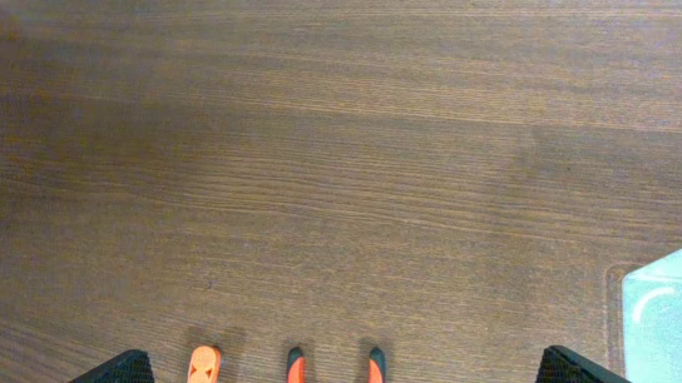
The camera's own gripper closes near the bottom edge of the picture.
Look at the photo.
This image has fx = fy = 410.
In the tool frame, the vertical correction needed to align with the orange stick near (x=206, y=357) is 150 mm down.
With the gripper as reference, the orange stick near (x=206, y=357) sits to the left.
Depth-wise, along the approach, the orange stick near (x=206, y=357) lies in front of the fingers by 158 mm.
